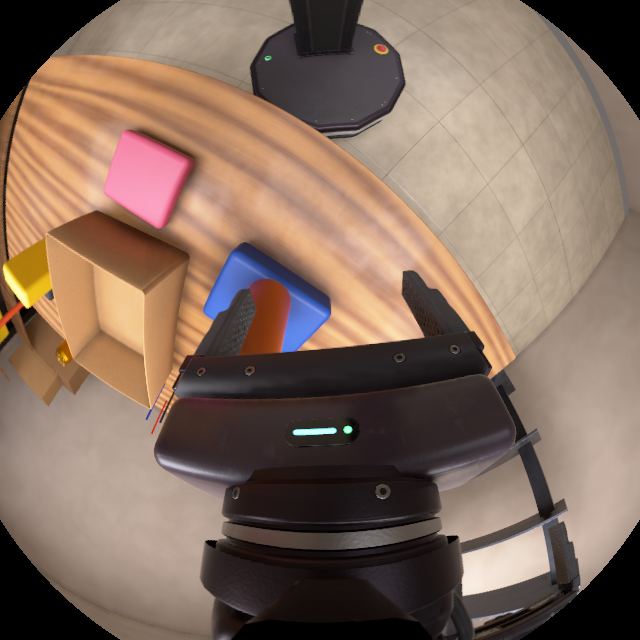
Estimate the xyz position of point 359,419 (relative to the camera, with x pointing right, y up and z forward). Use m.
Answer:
(0.010, -0.025, 0.054)

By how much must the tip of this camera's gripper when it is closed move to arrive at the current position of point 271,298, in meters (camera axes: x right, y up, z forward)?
(-0.060, 0.003, 0.091)

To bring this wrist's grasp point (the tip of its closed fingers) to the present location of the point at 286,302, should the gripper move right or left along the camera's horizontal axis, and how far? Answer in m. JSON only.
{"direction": "left", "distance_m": 0.046}

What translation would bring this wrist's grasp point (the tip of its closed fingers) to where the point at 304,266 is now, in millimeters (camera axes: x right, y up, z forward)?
(-28, 60, 176)

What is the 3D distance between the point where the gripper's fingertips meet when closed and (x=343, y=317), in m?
0.234

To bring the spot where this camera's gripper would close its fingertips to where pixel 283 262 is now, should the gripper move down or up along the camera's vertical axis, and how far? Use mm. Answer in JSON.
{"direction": "up", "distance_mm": 66}

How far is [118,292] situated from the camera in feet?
1.161

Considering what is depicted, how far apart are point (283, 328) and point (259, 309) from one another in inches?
1.37

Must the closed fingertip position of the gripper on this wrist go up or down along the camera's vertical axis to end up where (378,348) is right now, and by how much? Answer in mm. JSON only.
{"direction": "down", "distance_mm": 31}

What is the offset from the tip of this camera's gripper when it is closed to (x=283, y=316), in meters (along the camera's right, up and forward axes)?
(-0.046, -0.018, 0.092)

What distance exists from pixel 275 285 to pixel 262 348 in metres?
0.110

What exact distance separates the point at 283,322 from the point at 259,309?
0.109 feet

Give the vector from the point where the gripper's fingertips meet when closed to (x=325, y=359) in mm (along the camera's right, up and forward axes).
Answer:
(-3, -35, -88)

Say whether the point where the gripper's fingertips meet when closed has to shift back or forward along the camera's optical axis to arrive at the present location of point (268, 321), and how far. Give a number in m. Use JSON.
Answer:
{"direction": "forward", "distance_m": 0.060}

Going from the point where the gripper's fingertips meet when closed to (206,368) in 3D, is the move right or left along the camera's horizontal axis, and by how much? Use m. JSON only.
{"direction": "left", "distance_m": 0.048}

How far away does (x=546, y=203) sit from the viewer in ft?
2.496

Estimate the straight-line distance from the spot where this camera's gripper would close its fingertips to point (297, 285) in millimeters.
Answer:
156

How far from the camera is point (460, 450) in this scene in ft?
0.135

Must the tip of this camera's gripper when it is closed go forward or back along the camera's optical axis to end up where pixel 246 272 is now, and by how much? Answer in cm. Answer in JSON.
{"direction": "forward", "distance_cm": 12.2}

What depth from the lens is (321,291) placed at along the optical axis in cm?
35.2
